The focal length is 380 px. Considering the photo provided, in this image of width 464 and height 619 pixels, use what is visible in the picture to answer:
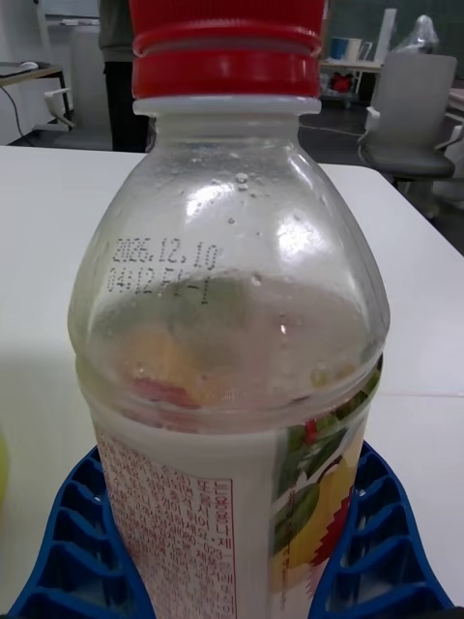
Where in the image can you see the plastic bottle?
(232, 319)

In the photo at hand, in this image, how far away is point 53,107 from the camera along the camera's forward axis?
2492 mm

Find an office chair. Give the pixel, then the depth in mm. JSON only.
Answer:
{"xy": [411, 116], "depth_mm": 2269}

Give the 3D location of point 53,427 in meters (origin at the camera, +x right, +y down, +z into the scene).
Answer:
(-0.119, 0.079, 0.259)

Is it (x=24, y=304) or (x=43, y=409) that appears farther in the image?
(x=24, y=304)

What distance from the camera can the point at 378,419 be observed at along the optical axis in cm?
28.0

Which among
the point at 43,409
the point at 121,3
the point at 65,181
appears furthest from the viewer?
the point at 121,3

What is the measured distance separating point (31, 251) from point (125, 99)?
1513 millimetres

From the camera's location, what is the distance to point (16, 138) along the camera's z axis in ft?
9.26

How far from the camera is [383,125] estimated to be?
2.32 meters

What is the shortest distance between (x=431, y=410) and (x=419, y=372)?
1.62 inches

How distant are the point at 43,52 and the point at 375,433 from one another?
4371 mm

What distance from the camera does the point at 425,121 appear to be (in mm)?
2266

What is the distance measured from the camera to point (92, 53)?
2245 millimetres

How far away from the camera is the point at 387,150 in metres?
2.35

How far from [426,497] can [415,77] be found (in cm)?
262.5

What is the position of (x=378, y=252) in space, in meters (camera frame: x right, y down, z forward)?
(0.198, -0.078, 0.499)

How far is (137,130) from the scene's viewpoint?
173.3cm

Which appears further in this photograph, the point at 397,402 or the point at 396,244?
the point at 396,244
